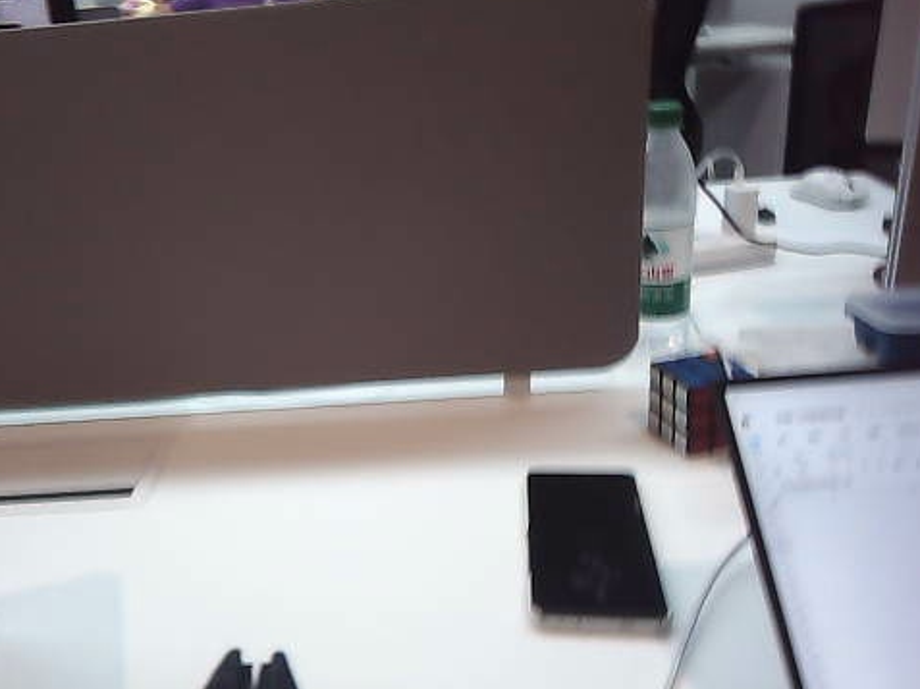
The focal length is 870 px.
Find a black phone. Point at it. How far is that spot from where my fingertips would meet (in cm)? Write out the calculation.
Where the fingertips would meet: pixel (258, 688), depth ~ 9.6 cm
Black phone: pixel (595, 547), depth ~ 53.3 cm
Ahead = object depth - fingertip depth = 53.3 - 9.6 = 43.7 cm
Right of the fingertips ~ 16.3 cm
Down from the fingertips ~ 8.5 cm
Straight-line distance = sqrt(ahead**2 + right**2 + down**2) = sqrt(43.7**2 + 16.3**2 + 8.5**2) = 47.4 cm
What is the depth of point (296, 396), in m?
0.783
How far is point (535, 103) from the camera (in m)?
0.640
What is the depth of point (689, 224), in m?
0.774
